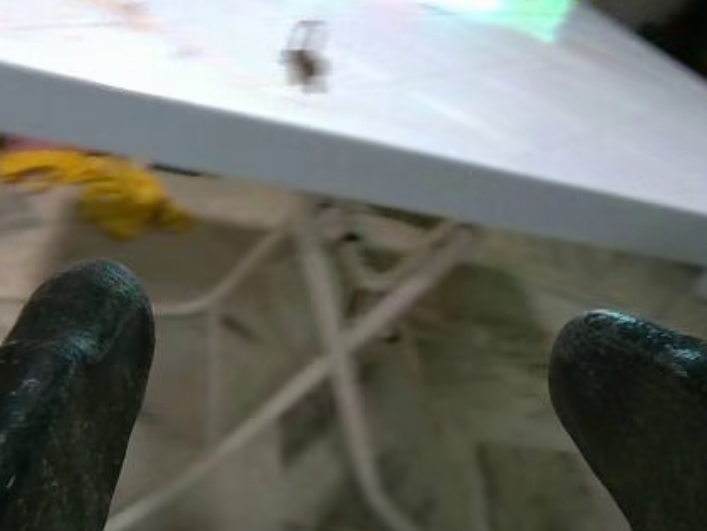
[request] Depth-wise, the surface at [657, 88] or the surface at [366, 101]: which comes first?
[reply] the surface at [366, 101]
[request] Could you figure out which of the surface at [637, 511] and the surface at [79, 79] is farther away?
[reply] the surface at [79, 79]
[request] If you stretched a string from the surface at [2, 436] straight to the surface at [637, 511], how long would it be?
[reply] 0.074 m
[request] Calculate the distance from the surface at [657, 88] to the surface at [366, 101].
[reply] 0.462 m
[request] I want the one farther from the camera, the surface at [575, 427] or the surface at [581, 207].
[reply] the surface at [581, 207]
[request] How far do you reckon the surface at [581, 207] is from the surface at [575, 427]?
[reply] 0.379 m
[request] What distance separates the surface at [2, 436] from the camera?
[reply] 0.059 m
